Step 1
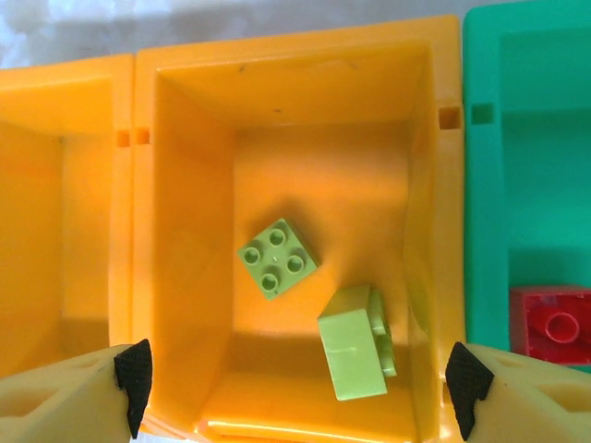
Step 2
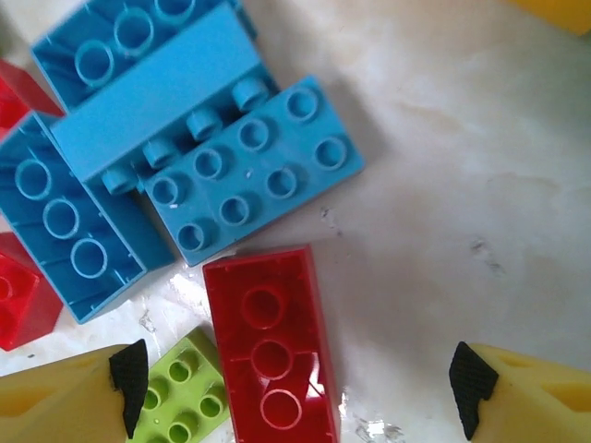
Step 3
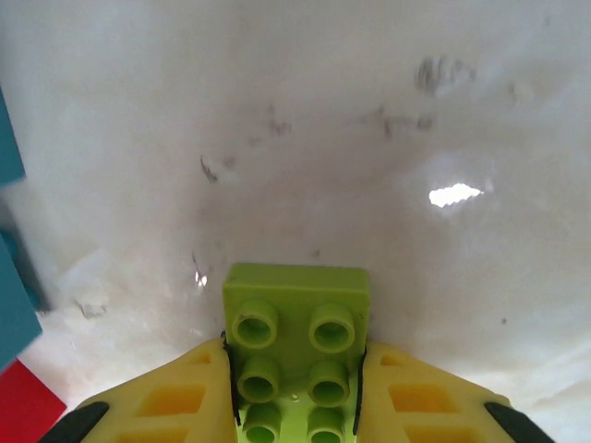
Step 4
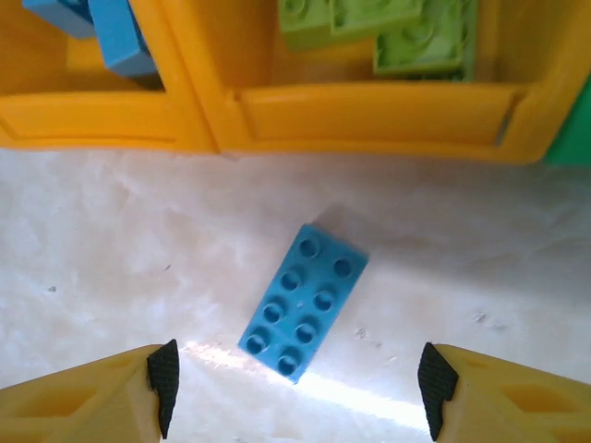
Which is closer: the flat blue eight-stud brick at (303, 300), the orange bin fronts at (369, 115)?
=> the orange bin fronts
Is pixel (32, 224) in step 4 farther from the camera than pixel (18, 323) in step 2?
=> yes
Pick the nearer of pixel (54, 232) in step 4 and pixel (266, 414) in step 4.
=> pixel (266, 414) in step 4
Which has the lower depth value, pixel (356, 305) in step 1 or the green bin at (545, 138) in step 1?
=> pixel (356, 305) in step 1
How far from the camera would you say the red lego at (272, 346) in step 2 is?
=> 113 millimetres
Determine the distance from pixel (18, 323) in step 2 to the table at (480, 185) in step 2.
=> 167 millimetres
